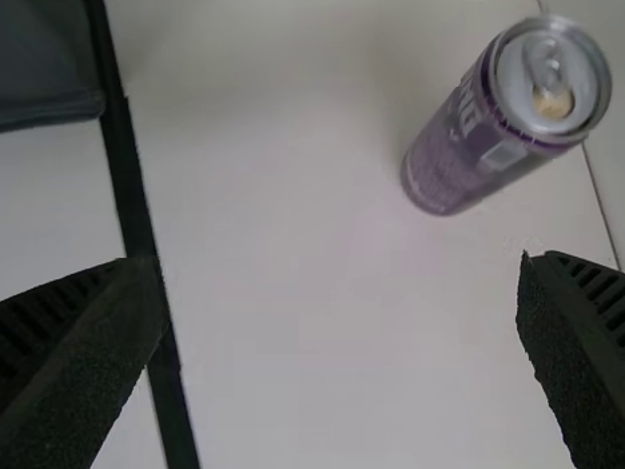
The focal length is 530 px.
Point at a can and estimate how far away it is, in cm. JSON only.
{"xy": [462, 157], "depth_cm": 25.3}
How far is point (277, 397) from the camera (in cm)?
31.7
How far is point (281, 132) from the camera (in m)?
0.34
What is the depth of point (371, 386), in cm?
32.8
